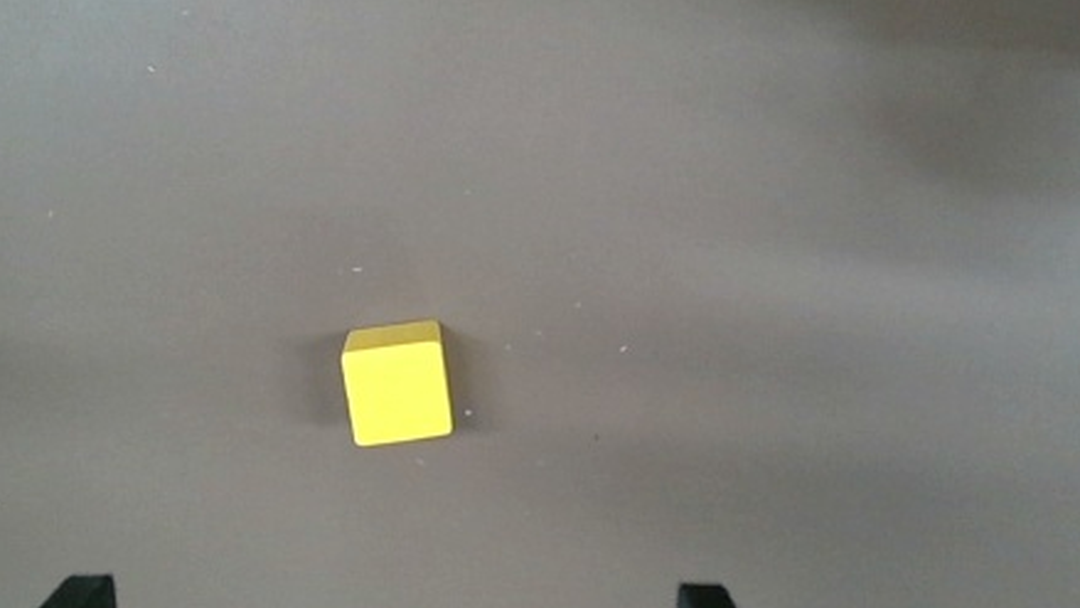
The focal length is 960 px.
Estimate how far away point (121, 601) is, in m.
0.547
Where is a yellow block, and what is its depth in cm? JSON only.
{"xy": [394, 365], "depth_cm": 47.2}
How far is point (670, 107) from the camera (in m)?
0.499
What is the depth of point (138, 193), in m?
0.505
